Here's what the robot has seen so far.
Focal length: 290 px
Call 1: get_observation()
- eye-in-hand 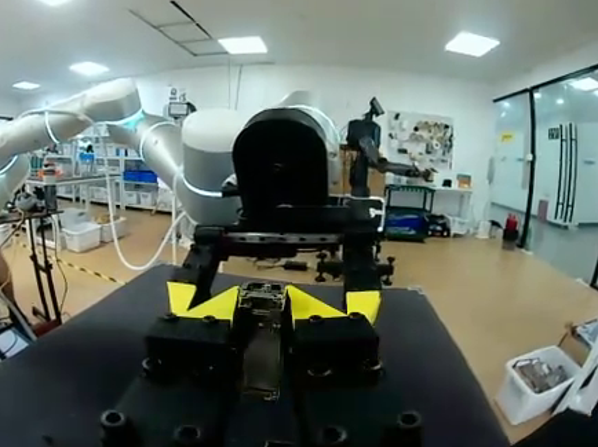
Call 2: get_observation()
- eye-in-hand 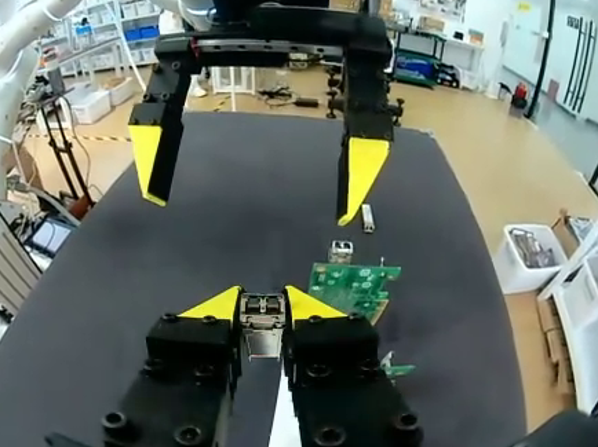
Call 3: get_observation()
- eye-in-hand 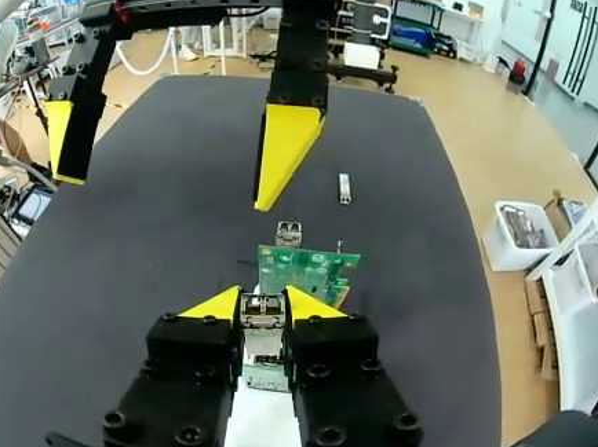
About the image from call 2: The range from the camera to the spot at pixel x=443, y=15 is 3.1 metres.
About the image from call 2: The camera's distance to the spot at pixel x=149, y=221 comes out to 0.4 metres.
